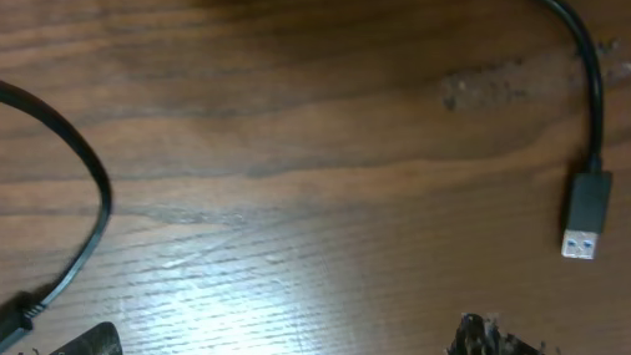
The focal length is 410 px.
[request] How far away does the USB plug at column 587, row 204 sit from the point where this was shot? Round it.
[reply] It's roughly 7 in from the lens.
